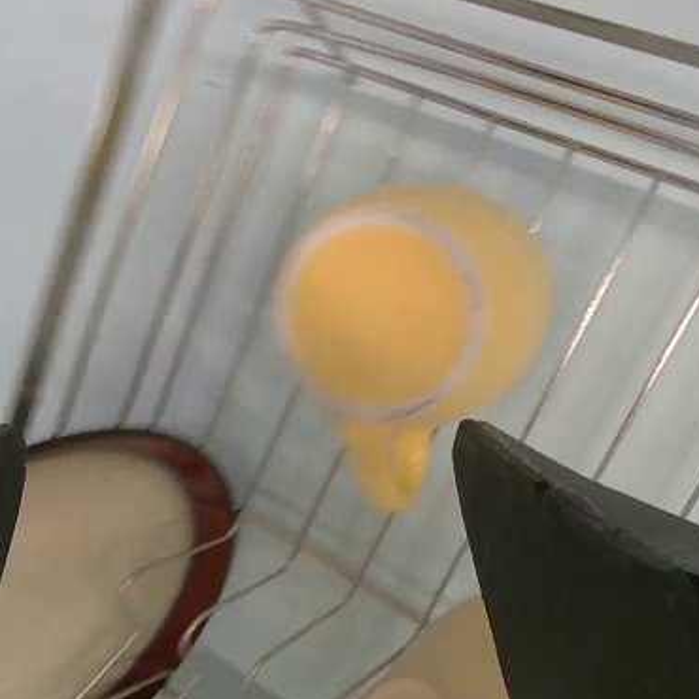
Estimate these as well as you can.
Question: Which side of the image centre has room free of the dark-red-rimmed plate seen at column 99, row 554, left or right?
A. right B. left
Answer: A.

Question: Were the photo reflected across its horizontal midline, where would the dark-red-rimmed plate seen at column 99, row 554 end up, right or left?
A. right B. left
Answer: B.

